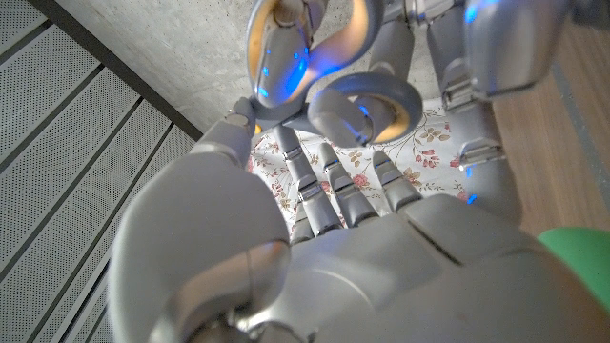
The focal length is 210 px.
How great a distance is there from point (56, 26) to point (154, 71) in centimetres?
36.0

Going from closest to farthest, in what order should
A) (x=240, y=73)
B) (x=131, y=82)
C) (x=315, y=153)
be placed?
(x=315, y=153)
(x=240, y=73)
(x=131, y=82)

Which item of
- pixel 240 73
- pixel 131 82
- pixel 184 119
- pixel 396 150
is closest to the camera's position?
pixel 396 150

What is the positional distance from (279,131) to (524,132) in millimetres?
481

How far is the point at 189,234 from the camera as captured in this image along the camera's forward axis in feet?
0.155

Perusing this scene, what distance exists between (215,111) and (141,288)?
135.4cm

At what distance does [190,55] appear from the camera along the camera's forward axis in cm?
95.9

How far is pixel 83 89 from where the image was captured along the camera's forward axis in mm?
983

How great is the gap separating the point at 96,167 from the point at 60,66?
41.7 cm

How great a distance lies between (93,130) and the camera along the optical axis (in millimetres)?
1015

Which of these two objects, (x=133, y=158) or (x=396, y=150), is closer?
(x=396, y=150)

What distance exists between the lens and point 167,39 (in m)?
0.921

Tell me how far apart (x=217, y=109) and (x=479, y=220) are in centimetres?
133.4

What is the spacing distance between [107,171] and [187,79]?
57.7 centimetres

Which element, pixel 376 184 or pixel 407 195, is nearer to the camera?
pixel 407 195

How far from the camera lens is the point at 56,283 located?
905mm

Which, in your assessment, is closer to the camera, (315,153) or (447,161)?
(447,161)

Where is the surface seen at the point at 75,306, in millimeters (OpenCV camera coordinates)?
(-1008, 536, 952)

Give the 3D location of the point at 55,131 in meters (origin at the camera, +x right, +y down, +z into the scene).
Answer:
(-1.047, -0.176, 0.907)

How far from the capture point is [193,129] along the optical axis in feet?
4.724

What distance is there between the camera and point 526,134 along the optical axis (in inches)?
14.62

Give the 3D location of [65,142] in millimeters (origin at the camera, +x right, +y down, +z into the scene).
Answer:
(-1034, -138, 932)

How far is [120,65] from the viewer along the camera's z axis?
1094 millimetres
